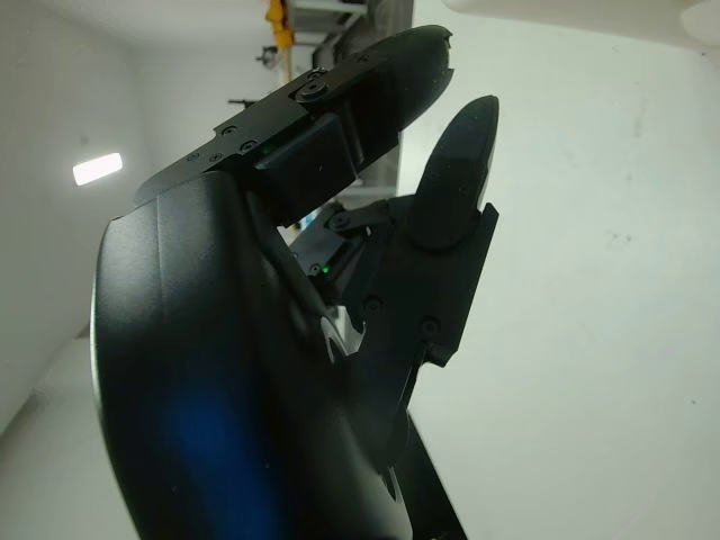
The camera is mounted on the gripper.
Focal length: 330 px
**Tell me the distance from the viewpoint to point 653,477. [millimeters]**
Close to 217 millimeters.

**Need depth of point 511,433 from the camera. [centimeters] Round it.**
Point 511,433 sits about 36 centimeters away.

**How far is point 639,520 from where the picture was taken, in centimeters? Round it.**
23 centimeters or so.

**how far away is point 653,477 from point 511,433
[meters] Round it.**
Best guess: 0.15 meters.

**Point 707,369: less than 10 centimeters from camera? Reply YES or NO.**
NO

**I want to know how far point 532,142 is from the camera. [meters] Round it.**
About 0.30 meters from the camera.

